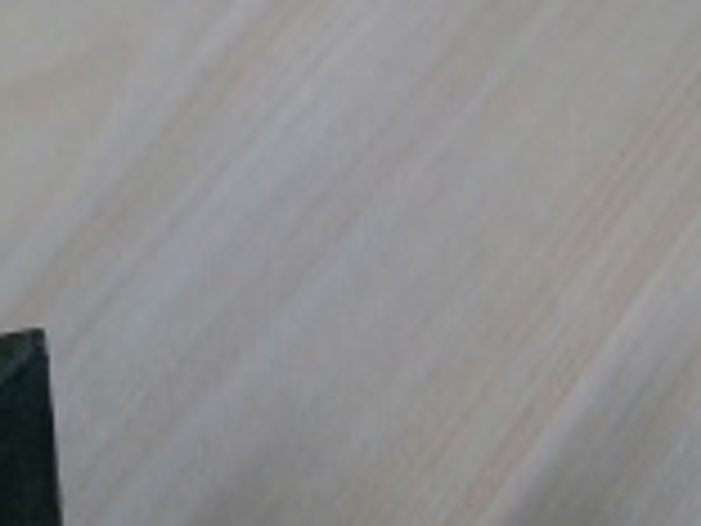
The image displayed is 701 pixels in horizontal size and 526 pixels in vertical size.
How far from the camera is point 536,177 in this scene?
0.155 meters

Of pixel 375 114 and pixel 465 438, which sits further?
pixel 375 114

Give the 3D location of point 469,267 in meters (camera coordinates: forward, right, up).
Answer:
(0.147, 0.018, -0.001)

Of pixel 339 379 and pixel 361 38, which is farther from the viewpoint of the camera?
pixel 361 38

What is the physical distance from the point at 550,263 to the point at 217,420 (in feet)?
0.181

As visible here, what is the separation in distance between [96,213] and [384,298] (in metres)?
0.045

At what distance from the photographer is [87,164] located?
0.152m

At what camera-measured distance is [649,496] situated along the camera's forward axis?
0.132 meters

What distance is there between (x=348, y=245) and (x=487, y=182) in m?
0.025

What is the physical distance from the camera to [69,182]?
5.92 inches

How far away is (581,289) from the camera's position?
0.147 meters

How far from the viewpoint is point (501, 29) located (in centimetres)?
16.9

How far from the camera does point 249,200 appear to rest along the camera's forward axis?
15.1 cm

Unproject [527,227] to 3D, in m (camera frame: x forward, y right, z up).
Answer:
(0.151, 0.027, 0.005)

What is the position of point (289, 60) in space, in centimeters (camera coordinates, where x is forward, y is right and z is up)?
(16.3, -1.0, 3.3)

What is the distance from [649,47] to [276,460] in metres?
0.096

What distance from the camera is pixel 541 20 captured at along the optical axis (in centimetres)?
17.0

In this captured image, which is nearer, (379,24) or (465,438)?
(465,438)

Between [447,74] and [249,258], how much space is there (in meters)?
0.047

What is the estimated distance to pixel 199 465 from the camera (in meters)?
0.131
